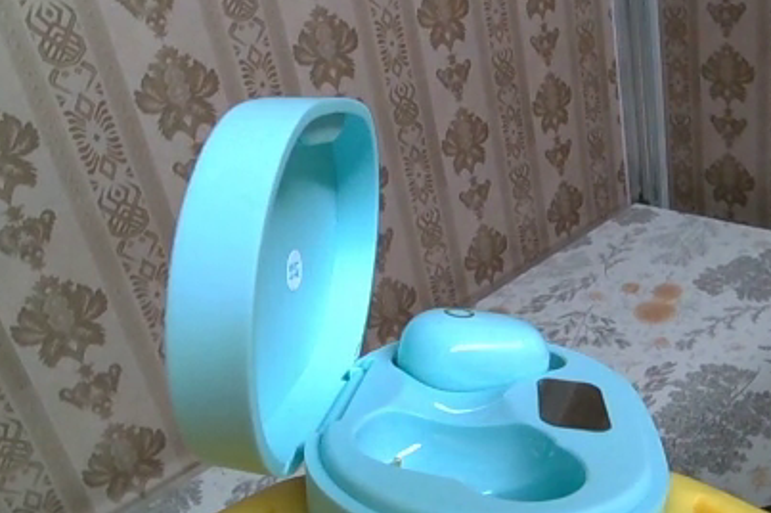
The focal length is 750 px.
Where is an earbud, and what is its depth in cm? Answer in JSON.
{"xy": [452, 349], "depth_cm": 9.7}
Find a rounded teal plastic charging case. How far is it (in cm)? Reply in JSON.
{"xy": [486, 502], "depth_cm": 6.8}
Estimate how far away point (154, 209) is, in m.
0.59
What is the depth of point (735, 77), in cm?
87.5
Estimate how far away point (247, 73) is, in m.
0.62
